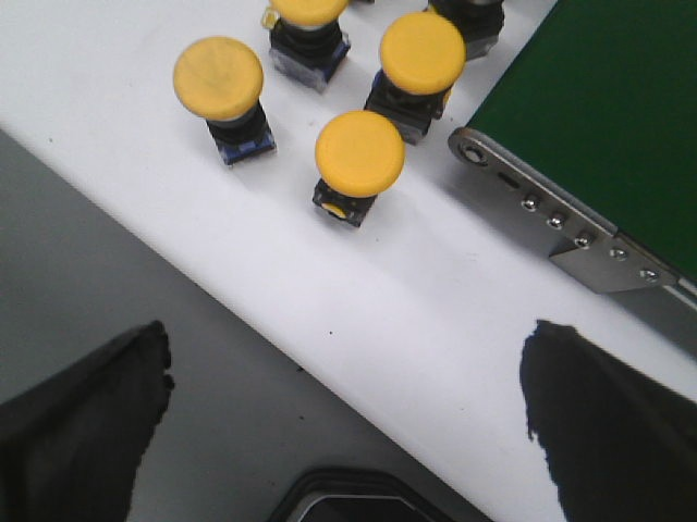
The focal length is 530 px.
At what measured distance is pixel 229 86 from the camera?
227 millimetres

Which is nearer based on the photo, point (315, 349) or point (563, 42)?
point (563, 42)

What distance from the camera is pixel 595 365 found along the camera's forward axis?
8.5 cm

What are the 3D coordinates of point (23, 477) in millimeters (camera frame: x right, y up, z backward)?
(-37, -28, -62)

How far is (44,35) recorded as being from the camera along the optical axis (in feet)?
1.001

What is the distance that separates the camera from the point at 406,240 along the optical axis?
0.964 ft

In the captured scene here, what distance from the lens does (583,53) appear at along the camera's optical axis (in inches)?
9.57

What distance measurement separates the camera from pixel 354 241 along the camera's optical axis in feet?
0.958

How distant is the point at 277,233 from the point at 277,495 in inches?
32.92

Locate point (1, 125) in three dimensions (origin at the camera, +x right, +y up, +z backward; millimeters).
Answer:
(-190, 61, -294)

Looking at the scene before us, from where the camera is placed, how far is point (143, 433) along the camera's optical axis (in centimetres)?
9.1

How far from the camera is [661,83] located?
242mm

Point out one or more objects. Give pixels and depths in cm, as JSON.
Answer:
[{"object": "white table", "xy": [359, 315], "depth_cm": 28.5}, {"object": "green belt", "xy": [610, 121], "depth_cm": 23.8}]

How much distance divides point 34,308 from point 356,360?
0.944 meters

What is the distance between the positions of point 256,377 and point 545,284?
0.807 metres

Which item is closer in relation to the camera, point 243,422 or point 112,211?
point 112,211

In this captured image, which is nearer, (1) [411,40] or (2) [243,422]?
(1) [411,40]

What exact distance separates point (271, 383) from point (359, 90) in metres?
0.803
